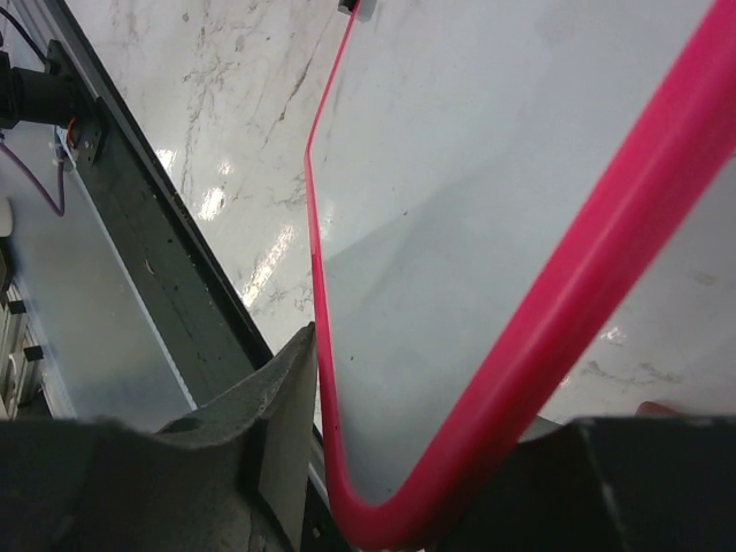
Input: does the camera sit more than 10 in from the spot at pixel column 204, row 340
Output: yep
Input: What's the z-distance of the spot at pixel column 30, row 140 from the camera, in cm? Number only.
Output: 73.4
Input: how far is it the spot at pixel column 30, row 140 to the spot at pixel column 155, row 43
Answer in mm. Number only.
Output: 430
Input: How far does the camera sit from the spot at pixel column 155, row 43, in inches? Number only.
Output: 18.3
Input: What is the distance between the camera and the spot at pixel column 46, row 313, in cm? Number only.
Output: 78.9
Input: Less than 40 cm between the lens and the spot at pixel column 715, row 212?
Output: yep
